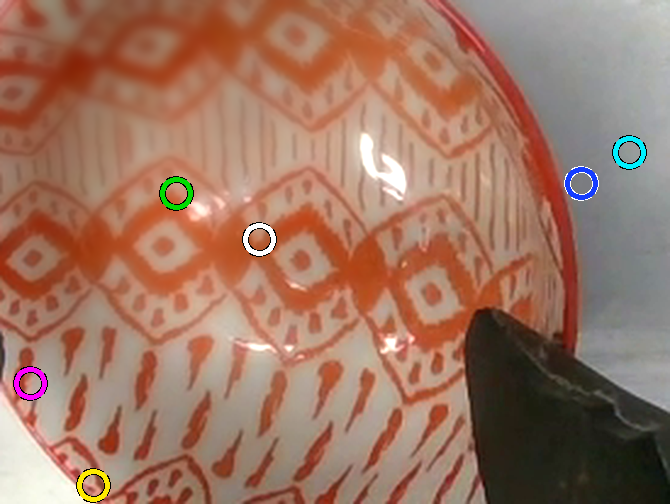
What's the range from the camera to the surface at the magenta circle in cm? ~18 centimetres
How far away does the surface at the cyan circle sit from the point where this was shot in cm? ~18 centimetres
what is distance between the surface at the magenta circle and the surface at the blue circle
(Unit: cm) ~11 centimetres
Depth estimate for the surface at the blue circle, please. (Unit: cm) ~18 centimetres
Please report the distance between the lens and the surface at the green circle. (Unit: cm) ~20 centimetres
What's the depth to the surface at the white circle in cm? ~20 centimetres
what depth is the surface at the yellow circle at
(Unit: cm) ~18 centimetres
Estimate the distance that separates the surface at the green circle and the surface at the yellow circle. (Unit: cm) ~6 centimetres
